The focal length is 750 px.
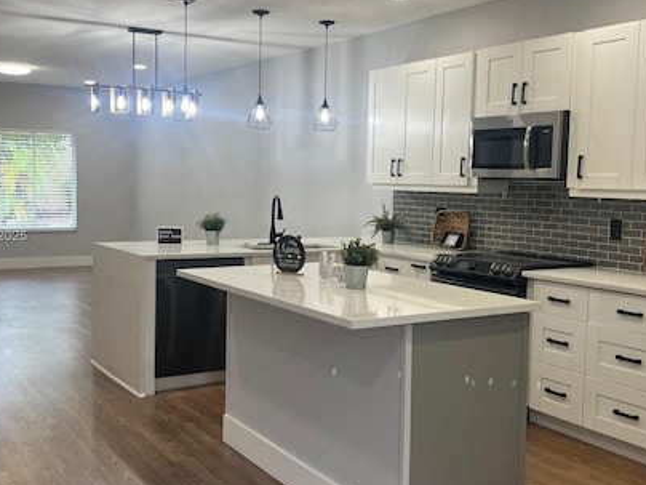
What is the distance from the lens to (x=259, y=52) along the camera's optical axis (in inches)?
294

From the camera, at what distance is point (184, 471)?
3577 millimetres

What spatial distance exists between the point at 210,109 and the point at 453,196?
439cm

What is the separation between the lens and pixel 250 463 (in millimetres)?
3680

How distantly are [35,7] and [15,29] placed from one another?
1032mm

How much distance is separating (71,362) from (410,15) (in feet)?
11.9

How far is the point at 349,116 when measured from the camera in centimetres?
672

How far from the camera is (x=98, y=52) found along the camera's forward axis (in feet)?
24.9

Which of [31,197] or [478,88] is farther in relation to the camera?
[31,197]

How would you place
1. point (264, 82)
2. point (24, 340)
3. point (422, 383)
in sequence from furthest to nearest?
point (264, 82)
point (24, 340)
point (422, 383)

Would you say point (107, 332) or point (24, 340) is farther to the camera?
point (24, 340)

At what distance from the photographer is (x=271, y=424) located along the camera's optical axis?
11.8ft

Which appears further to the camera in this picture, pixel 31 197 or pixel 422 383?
pixel 31 197

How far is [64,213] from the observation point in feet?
36.5

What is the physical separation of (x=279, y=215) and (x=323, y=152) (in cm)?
234

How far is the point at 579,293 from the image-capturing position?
392 cm

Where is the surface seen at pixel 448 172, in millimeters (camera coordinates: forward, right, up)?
(5094, 852, 477)

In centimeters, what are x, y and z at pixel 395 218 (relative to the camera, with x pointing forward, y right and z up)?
(614, 59, 20)

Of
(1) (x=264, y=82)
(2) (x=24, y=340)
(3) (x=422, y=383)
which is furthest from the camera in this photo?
(1) (x=264, y=82)

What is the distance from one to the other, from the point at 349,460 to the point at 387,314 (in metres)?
0.77

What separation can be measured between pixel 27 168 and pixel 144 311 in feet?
22.7

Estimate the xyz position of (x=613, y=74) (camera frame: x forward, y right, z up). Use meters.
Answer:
(4.04, 1.57, 0.91)

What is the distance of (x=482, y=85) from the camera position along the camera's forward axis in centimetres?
484
